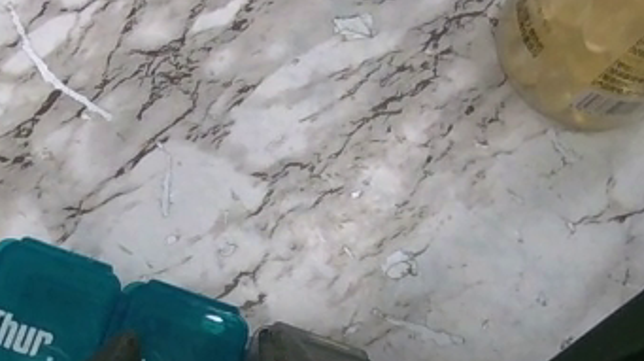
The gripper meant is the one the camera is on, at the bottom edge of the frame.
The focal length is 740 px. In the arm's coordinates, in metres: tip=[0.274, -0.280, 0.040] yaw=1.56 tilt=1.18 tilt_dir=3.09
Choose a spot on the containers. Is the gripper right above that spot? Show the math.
Containers: at (163, 360)
Spot straight below the gripper: (199, 351)
Error right in the picture ~ -0.007 m
Error up in the picture ~ -0.002 m
Picture right, in the arm's axes = (cos(yaw), sin(yaw)) = (cos(1.56), sin(1.56)) = (0.011, 1.000)
Picture up, in the arm's axes = (-sin(yaw), cos(yaw)) = (-1.000, 0.011)
Move = error right * picture right + error up * picture up = -0.007 * (0.011, 1.000) + (-0.002) * (-1.000, 0.011) = (0.002, -0.007) m
Target = tip + move = (0.274, -0.280) + (0.002, -0.007) = (0.276, -0.287) m
Length of the move = sqrt(0.002**2 + (-0.007)**2) = 0.007 m
Lined up (within 0.02 m)? 0.007 < 0.02, so yes
